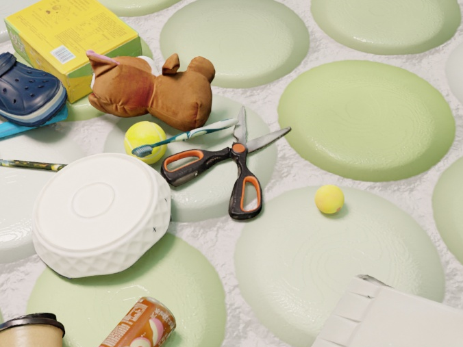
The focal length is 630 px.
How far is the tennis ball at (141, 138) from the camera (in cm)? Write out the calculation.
Edges: (123, 138), (167, 138)
Physical size ≈ 6.5 cm
Size in pixels = 167 − 123 = 44 px
Distance = focal length × physical size ÷ size in pixels = 630 × 6.5 ÷ 44 = 93.1 cm
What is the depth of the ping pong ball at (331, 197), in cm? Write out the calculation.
Edges: (329, 184), (329, 215)
Physical size ≈ 4.3 cm
Size in pixels = 215 − 184 = 31 px
Distance = focal length × physical size ÷ size in pixels = 630 × 4.3 ÷ 31 = 87.4 cm
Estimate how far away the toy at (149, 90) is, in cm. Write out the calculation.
Edges: (91, 85), (212, 96)
Physical size ≈ 18.8 cm
Size in pixels = √((212 − 91)² + (96 − 85)²) = 121 px
Distance = focal length × physical size ÷ size in pixels = 630 × 18.8 ÷ 121 = 97.9 cm
